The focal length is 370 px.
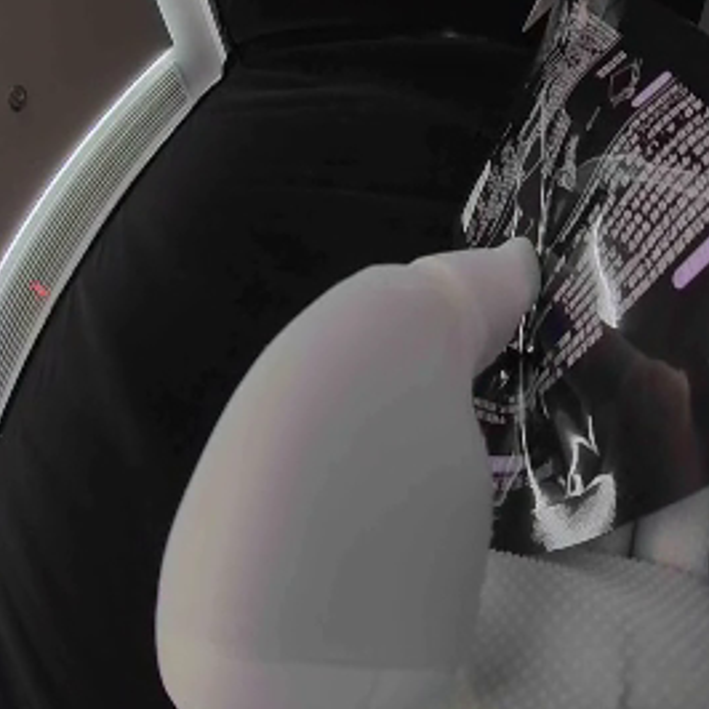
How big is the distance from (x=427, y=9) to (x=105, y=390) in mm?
1252

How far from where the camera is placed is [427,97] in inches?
35.44

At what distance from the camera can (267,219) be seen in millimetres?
867

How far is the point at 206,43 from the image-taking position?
1.182m

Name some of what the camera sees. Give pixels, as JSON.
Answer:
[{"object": "packet", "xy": [689, 259]}]

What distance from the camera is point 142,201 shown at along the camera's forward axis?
1.090m

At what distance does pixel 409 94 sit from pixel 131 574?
115.2 centimetres

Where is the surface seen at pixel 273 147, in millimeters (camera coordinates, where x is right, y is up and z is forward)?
(-249, 474, 988)

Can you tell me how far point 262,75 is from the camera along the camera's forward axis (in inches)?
47.21

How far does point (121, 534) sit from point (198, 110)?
3.902 feet

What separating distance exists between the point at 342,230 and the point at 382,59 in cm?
57.9

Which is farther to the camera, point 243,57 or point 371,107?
point 243,57

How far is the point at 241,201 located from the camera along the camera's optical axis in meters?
0.929

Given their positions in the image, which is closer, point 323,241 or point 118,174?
point 323,241

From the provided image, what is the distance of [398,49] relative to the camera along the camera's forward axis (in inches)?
38.67

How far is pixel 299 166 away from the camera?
91.6cm

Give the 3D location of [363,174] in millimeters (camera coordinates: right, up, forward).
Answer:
(15, 348, 838)
